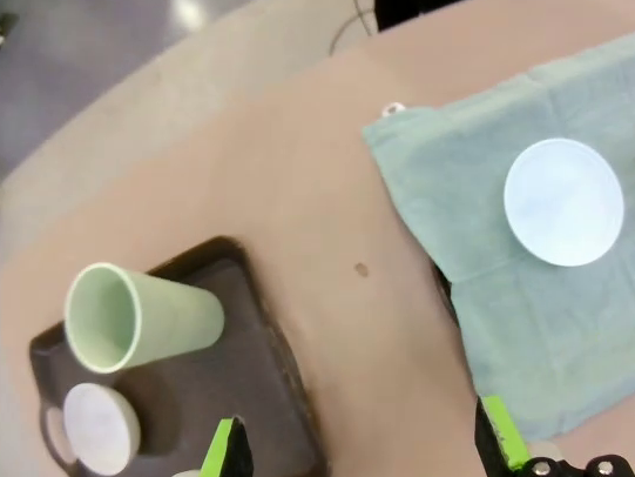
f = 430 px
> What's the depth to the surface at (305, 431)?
39.5 cm
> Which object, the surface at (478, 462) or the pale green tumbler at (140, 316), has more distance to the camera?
the surface at (478, 462)
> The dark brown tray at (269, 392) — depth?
41.1 cm
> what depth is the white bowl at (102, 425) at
40.0 cm
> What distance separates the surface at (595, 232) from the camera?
33.0 cm
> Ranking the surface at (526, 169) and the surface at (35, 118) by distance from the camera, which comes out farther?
the surface at (35, 118)
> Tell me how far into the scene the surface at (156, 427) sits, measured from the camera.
42.1 cm
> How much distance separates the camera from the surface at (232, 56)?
136.5 cm
